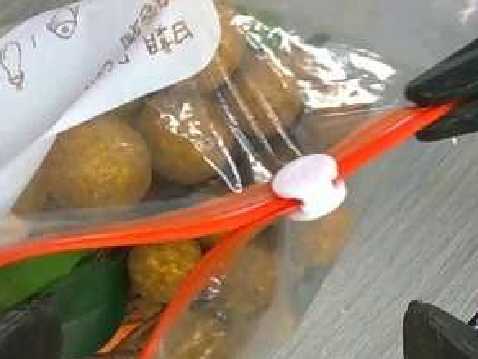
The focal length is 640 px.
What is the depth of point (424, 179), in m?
0.41
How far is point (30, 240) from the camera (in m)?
0.14
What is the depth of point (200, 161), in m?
0.16
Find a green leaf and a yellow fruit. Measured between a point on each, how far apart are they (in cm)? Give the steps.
Green leaf: at (92, 292), depth ≈ 15.6 cm
Yellow fruit: at (99, 161), depth ≈ 15.5 cm
Offset in the image plane ≈ 3.2 cm
Depth offset = 15.6 − 15.5 = 0.1 cm
Distance = √(offset in the image plane² + depth offset²) = √(3.2² + 0.1²) = 3.2 cm
